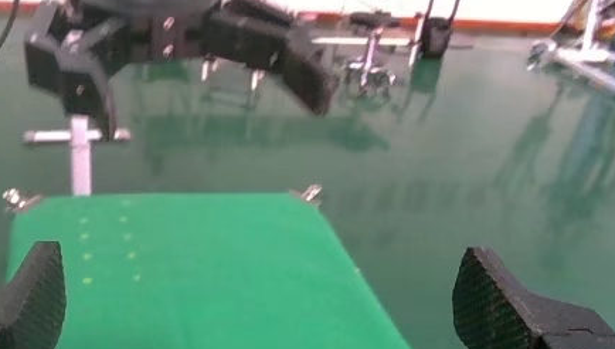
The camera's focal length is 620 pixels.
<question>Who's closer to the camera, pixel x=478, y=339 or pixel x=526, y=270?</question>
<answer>Pixel x=478, y=339.</answer>
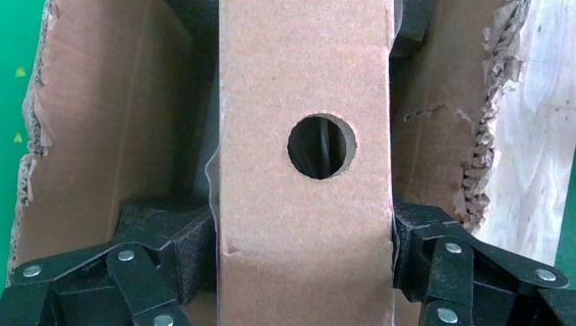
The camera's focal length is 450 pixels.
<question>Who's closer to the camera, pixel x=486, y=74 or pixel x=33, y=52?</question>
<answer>Pixel x=486, y=74.</answer>
